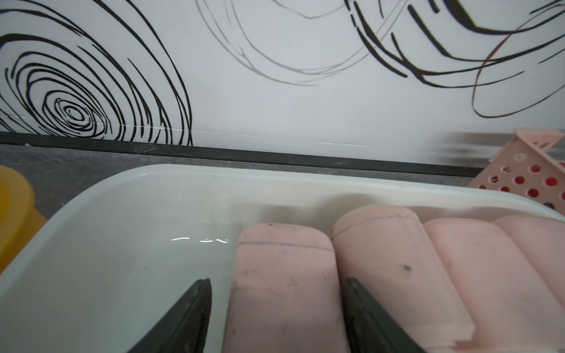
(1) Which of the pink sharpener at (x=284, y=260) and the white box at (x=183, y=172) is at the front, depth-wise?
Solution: the pink sharpener
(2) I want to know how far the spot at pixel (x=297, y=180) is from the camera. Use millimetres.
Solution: 145 millimetres
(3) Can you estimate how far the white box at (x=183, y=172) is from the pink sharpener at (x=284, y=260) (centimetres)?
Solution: 8.9 centimetres
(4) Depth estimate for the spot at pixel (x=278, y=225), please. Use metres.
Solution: 0.111 metres
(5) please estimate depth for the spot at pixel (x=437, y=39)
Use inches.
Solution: 8.2 inches
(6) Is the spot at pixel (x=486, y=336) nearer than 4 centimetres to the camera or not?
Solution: no
